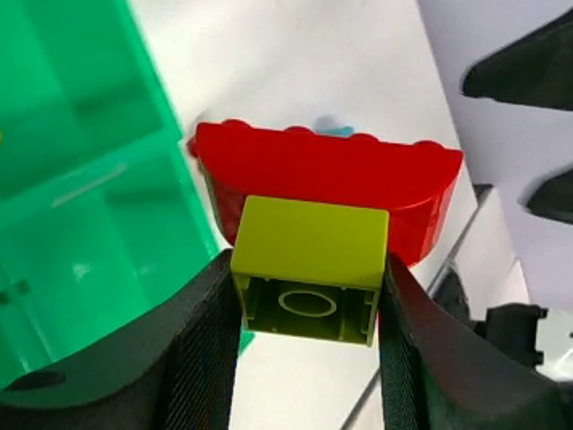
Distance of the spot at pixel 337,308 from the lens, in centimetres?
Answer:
~13.9 centimetres
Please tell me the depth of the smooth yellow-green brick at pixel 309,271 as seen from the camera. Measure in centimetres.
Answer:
~12.7 centimetres
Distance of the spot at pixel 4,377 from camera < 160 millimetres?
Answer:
no
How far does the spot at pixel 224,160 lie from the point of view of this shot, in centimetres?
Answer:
~14.5 centimetres
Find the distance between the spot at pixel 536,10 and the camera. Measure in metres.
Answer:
~0.731 metres
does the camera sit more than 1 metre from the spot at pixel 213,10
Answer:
no
